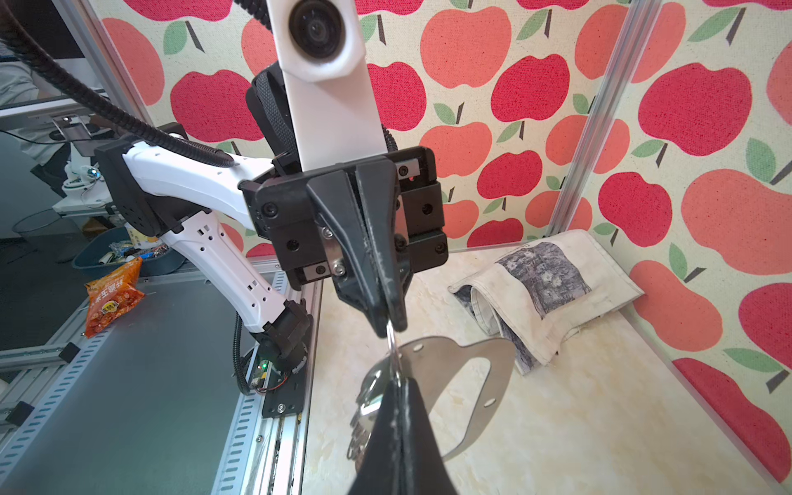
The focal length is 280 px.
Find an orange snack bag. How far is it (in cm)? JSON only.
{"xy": [114, 294], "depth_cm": 63.5}
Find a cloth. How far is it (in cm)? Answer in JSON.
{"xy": [557, 282], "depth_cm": 62.6}
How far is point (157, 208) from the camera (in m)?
0.338
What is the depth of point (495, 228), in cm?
85.9
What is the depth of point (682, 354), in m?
0.556
